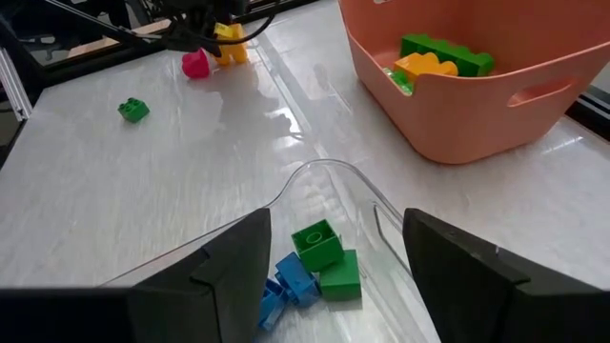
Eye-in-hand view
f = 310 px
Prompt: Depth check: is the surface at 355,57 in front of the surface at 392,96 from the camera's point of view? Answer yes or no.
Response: No.

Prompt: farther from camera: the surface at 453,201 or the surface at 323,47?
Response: The surface at 323,47.

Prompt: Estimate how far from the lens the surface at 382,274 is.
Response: Approx. 0.266 meters.

